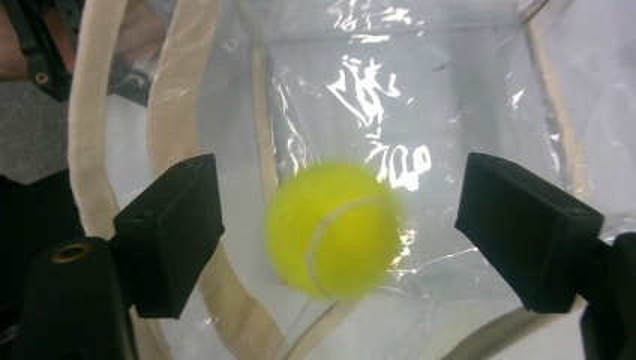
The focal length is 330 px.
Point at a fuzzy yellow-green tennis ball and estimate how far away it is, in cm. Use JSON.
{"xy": [335, 230], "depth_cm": 25.2}
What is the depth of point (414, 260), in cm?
25.1
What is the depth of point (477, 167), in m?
0.098
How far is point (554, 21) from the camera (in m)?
0.279
